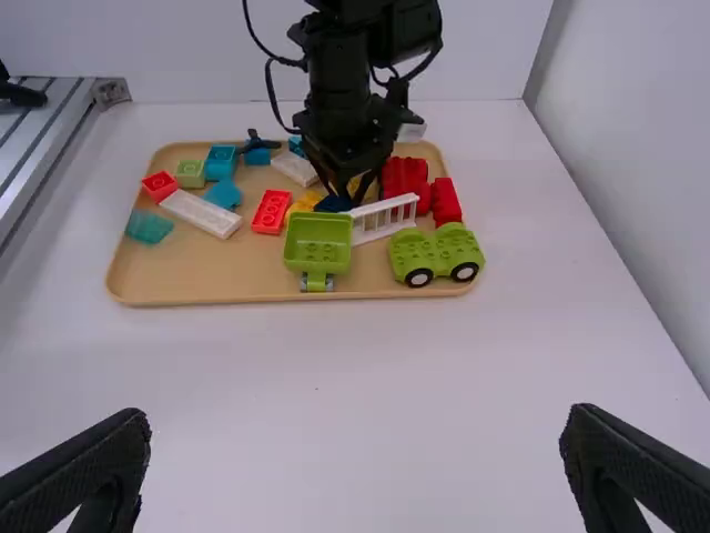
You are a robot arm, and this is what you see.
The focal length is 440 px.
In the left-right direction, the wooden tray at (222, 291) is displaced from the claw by 13.7 cm to the left.
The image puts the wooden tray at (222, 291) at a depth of 43.7 cm.
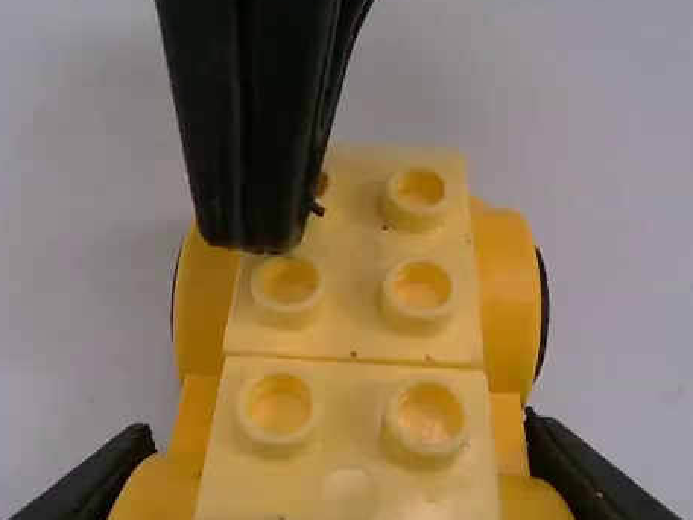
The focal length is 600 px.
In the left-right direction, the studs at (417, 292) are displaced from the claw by 1.0 cm to the right.
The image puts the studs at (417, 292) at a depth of 7.7 cm.
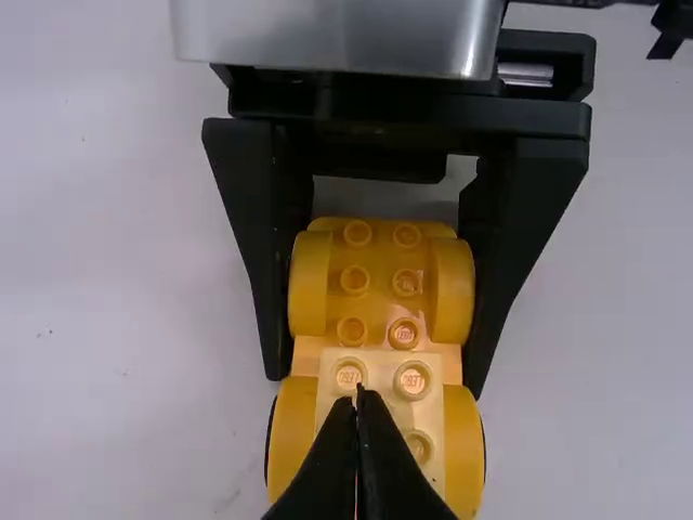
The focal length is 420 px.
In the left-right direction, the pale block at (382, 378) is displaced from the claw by 0.7 cm to the right.
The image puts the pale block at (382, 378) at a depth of 11.1 cm.
